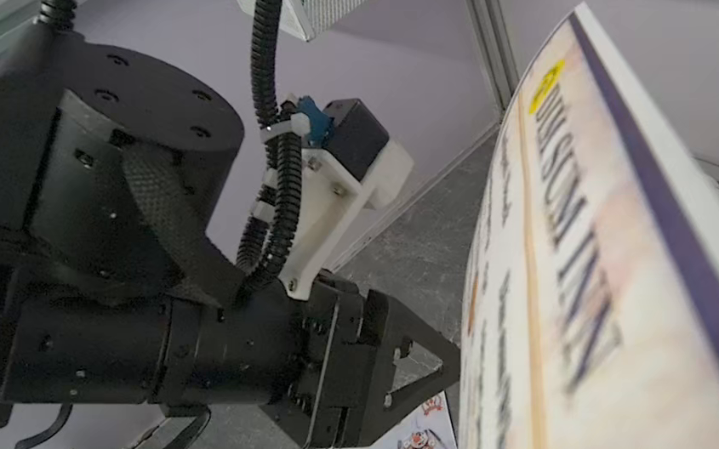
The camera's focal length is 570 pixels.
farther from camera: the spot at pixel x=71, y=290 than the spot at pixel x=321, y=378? no
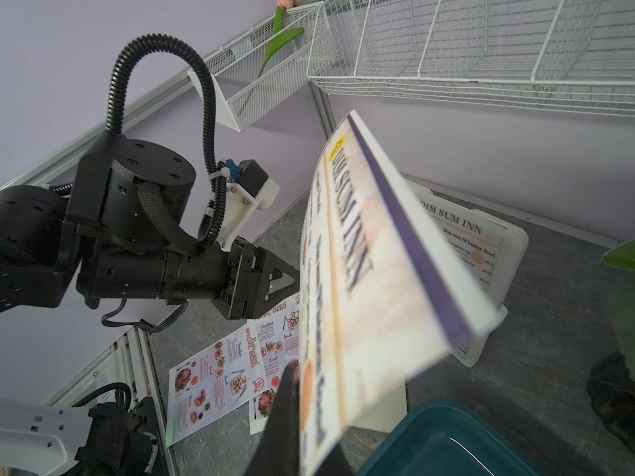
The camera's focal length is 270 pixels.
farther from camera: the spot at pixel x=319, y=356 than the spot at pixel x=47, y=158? no
